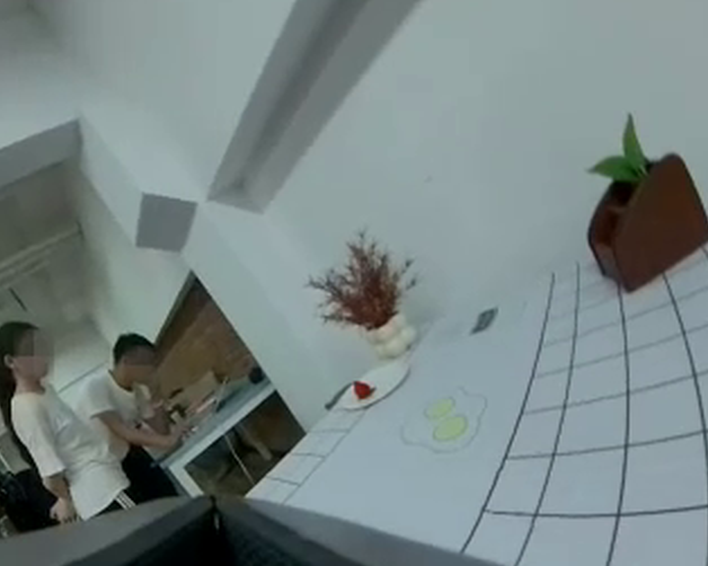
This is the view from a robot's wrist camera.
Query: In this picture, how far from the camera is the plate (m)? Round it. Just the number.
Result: 0.71
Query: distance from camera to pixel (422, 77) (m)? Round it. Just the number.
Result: 0.74
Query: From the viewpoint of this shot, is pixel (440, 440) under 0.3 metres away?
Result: Nope
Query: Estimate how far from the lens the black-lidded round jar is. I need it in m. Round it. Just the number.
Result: Not in frame
